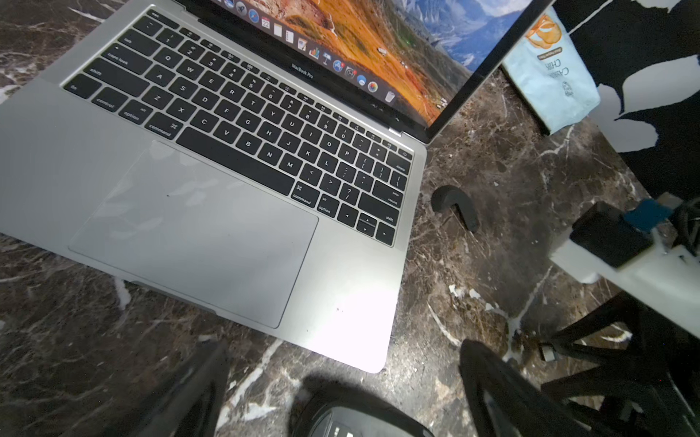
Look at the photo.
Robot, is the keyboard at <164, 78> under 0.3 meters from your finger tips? yes
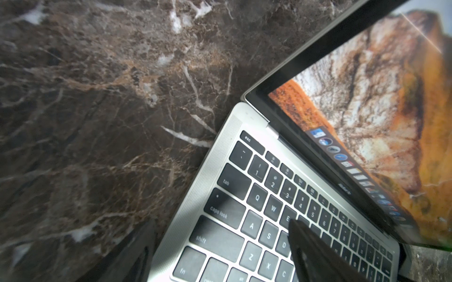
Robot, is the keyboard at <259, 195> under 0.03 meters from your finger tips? no
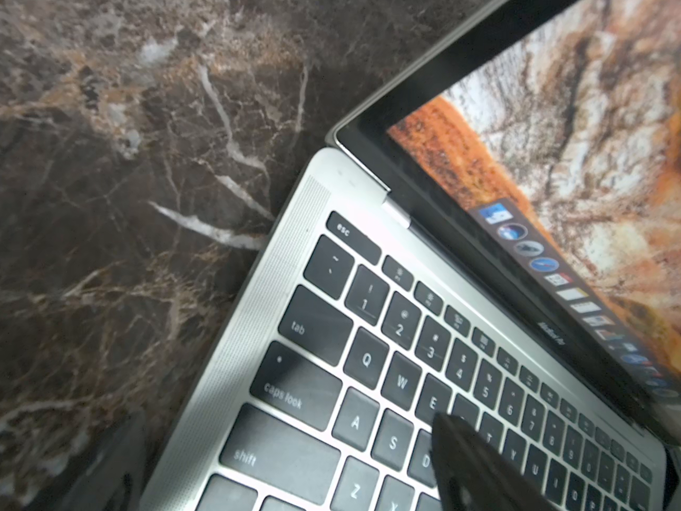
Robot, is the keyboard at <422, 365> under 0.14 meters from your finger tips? yes
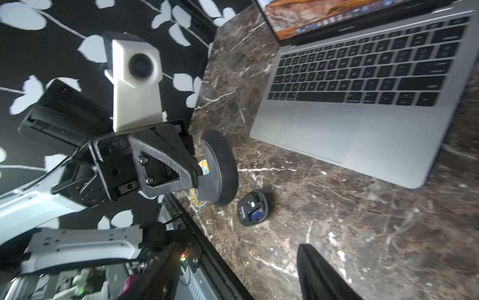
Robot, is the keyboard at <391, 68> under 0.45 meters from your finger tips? yes
